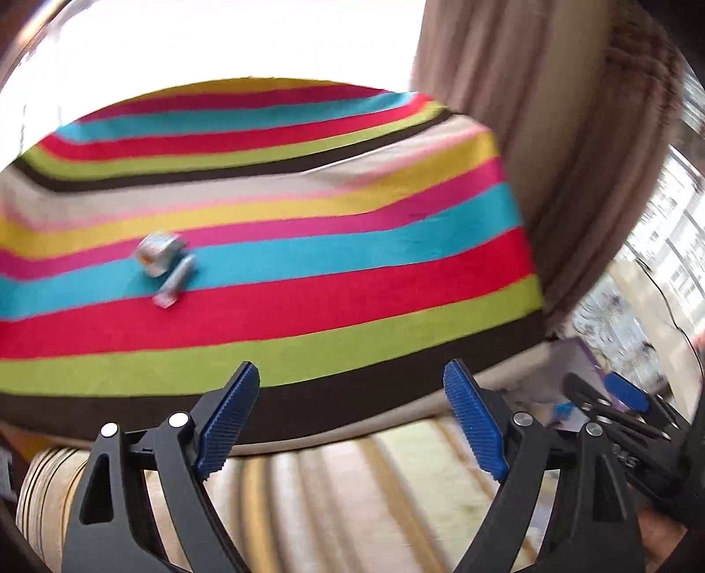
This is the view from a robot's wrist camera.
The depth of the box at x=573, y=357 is 353mm.
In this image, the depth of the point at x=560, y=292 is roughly 658mm.
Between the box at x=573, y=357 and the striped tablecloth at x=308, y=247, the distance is 472mm.
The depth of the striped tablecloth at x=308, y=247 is 312mm.
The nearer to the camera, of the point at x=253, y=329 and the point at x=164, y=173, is the point at x=253, y=329.
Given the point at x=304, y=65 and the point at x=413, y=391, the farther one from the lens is the point at x=304, y=65.
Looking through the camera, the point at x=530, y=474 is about 45mm away.
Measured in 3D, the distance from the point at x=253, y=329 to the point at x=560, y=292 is 842mm.
